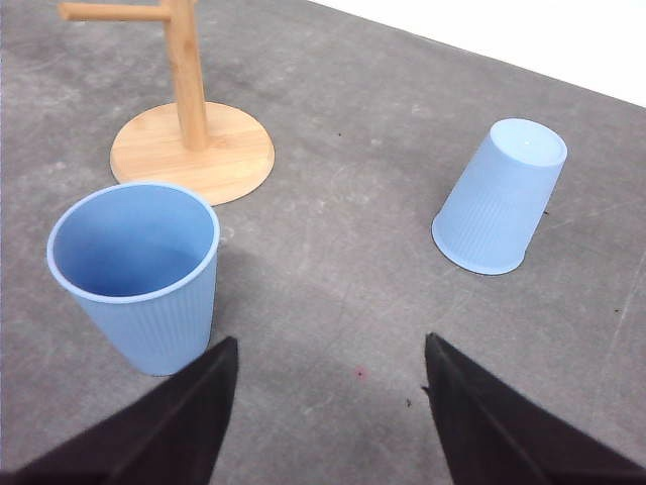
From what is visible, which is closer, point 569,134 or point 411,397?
point 411,397

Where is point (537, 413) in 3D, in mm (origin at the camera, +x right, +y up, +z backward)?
(38, -32, -84)

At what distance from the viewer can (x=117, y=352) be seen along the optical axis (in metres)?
0.308

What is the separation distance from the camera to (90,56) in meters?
0.544

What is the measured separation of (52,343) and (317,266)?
0.193 meters

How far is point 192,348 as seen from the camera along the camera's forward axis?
289mm

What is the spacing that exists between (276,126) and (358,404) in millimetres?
309

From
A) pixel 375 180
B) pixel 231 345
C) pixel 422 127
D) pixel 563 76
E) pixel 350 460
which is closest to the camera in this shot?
pixel 231 345

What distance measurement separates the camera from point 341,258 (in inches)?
15.03

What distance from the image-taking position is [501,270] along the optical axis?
0.385 m

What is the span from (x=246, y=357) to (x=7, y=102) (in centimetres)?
38.6

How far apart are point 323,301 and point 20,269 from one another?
0.227 metres

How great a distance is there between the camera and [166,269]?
0.308 metres

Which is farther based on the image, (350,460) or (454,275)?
(454,275)

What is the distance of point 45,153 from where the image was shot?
0.426 metres

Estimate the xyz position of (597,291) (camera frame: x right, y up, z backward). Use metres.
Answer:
(0.224, -0.042, -0.388)

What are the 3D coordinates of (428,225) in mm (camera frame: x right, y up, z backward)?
(89, 14, -419)

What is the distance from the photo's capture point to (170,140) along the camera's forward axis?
0.438m

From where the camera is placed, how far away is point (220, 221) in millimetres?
394

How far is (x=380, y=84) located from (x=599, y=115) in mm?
279

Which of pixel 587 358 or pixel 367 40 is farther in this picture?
pixel 367 40

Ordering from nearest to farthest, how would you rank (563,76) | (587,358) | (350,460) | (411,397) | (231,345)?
1. (231,345)
2. (350,460)
3. (411,397)
4. (587,358)
5. (563,76)

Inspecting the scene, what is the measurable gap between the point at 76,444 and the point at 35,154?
0.435 meters
